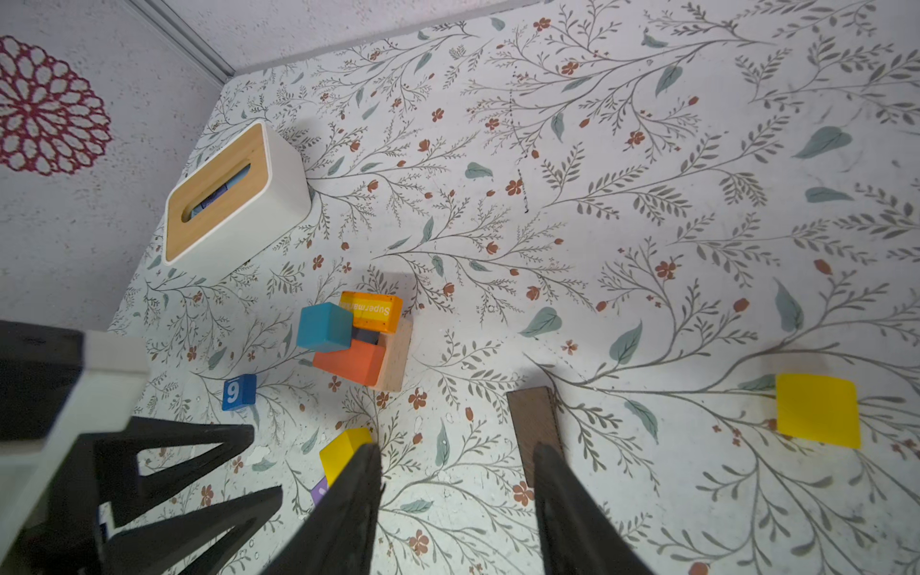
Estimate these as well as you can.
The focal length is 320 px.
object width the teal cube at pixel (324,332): 4.0 centimetres
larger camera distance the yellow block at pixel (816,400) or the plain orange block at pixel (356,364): the plain orange block
